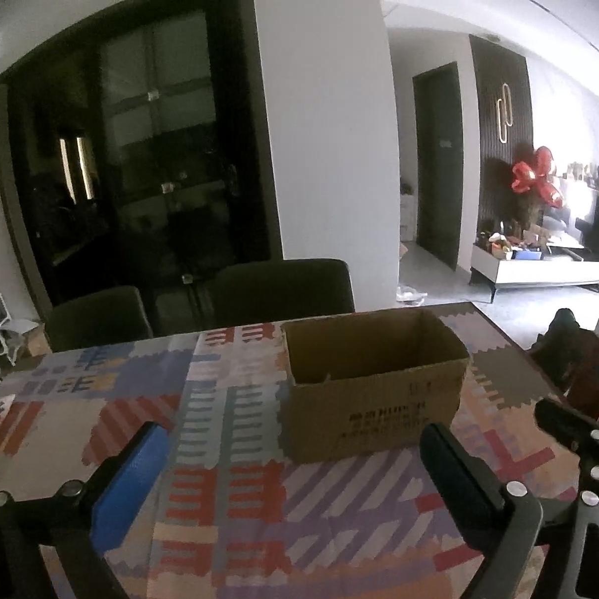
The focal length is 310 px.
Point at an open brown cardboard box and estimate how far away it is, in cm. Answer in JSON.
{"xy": [377, 398], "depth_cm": 34.6}
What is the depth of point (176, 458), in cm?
43.2
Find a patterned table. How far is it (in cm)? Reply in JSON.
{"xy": [247, 522], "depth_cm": 34.1}
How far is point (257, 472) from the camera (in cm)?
40.7
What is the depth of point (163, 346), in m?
0.704
